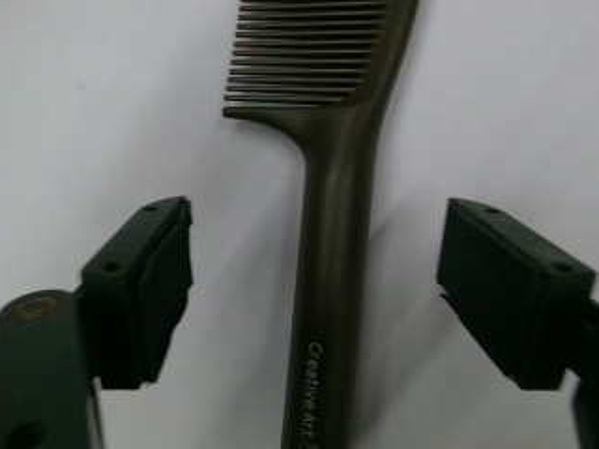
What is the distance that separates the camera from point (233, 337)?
12.8cm

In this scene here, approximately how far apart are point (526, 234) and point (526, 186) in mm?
44

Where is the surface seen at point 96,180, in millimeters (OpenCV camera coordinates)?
(-67, -14, 132)

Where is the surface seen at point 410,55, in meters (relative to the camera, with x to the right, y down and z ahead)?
(0.032, -0.049, 0.117)

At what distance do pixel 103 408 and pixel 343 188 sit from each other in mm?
110

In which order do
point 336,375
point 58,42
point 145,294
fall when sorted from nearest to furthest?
point 145,294 → point 336,375 → point 58,42

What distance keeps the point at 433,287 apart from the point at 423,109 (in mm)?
52

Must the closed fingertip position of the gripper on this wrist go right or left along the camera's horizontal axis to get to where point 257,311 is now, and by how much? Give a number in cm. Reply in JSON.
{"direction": "left", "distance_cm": 2.0}

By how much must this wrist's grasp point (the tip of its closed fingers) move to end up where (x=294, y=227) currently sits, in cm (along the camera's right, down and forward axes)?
(-0.8, -0.1, 1.2)

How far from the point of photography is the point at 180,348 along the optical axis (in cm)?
13.1

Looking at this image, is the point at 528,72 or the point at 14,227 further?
the point at 14,227

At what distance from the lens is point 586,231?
11.4 centimetres

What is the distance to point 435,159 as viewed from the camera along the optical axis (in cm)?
11.8

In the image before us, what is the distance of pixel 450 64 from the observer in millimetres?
116

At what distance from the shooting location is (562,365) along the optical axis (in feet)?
0.234

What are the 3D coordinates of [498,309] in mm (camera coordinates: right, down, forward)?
(37, 16, 77)

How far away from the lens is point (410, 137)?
0.389ft

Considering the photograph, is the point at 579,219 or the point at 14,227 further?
the point at 14,227

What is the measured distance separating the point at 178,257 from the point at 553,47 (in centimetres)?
11.4

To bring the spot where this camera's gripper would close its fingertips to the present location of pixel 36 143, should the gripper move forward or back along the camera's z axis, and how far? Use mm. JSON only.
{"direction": "forward", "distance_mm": 22}

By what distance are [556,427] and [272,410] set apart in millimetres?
83

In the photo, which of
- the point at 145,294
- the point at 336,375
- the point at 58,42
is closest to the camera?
the point at 145,294

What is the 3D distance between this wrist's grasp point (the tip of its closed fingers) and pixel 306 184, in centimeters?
1.4

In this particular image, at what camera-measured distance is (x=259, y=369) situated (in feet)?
0.419

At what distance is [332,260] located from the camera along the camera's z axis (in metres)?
0.109

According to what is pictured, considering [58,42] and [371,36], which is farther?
[58,42]

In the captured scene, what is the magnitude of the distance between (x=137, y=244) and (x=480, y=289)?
0.068 metres
